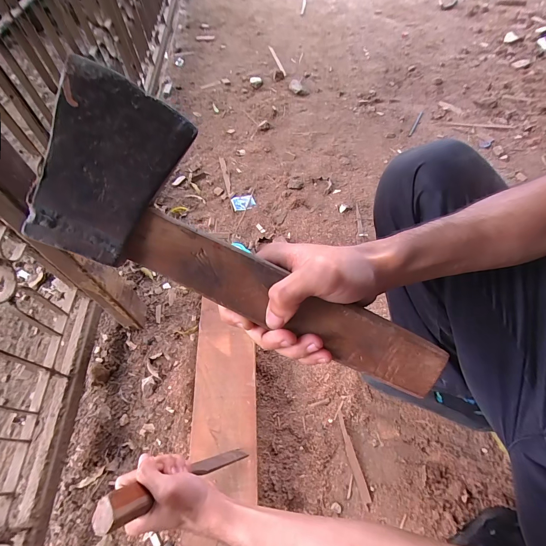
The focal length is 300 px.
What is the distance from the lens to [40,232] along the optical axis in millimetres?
174

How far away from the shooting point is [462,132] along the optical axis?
3.423ft

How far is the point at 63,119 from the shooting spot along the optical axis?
17.3 centimetres

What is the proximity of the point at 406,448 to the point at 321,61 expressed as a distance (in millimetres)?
1586

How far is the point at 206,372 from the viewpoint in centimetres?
57.5

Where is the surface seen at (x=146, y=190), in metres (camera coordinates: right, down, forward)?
(-0.079, -0.051, 0.186)

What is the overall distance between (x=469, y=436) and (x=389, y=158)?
820 millimetres

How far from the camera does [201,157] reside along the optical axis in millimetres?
1033

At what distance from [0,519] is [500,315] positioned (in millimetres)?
739

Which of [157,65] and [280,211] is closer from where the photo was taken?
[280,211]

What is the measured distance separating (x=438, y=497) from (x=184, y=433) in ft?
1.501

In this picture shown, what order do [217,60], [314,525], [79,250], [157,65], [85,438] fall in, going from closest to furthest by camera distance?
[79,250], [314,525], [85,438], [157,65], [217,60]

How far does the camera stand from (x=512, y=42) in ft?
4.340

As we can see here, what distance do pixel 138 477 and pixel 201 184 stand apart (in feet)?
2.689

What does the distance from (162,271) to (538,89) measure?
159.6 cm

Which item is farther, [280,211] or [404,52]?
[404,52]

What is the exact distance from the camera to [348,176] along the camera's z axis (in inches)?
38.00

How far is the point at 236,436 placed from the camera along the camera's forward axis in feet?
1.686

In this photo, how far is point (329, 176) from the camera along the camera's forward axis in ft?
3.155

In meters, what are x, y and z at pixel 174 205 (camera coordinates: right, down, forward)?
(-0.306, -0.210, 0.926)

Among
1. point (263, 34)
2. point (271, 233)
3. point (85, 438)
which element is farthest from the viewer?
point (263, 34)

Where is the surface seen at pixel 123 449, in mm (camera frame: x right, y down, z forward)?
(-291, 345, 584)

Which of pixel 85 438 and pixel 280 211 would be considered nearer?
pixel 85 438
